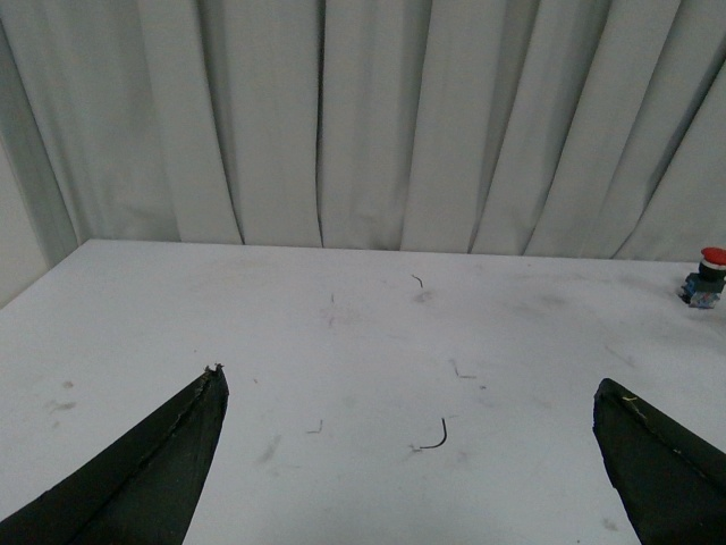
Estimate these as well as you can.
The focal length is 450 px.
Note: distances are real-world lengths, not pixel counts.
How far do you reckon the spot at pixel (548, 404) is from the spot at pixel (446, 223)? 0.310 m.
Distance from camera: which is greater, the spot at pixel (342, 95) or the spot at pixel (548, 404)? The spot at pixel (342, 95).
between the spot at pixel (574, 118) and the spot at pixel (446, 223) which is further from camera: The spot at pixel (446, 223).
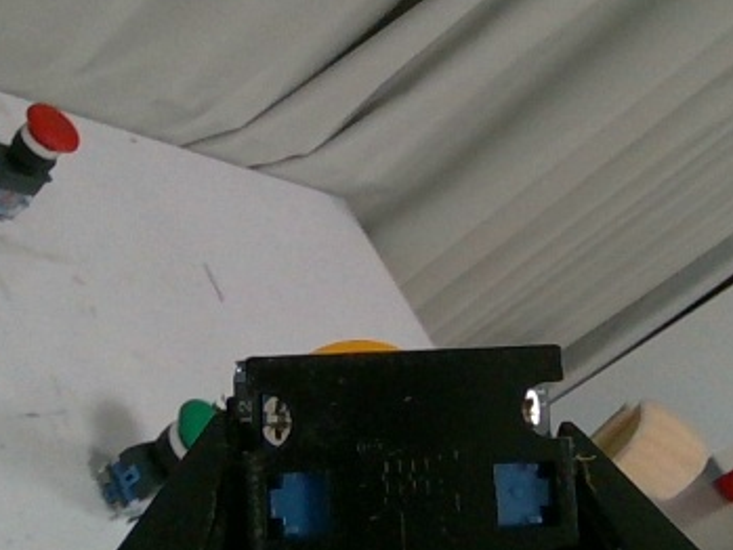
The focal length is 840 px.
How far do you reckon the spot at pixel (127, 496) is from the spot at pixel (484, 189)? 0.706 m.
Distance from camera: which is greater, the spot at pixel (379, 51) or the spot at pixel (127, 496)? The spot at pixel (379, 51).
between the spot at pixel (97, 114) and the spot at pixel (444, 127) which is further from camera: The spot at pixel (444, 127).
